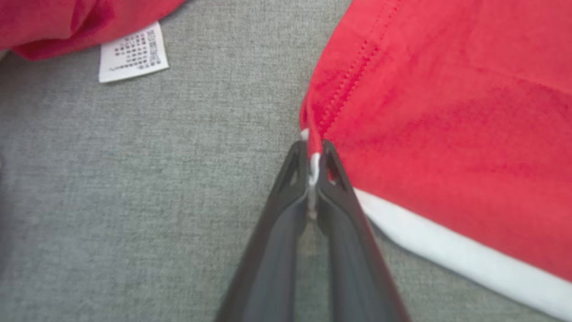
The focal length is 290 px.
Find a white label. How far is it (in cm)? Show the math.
Position in the image: (131, 56)
Edges: (100, 61), (164, 44)
Size in the image = √((164 − 100)² + (61 − 44)²) = 66 px
Real size ≈ 2.6 cm
Depth = focal length × real size / size in the image = 290 × 2.6 / 66 = 11.4 cm
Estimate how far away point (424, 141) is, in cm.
10.1
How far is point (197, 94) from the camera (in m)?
0.11
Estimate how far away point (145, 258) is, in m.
0.09
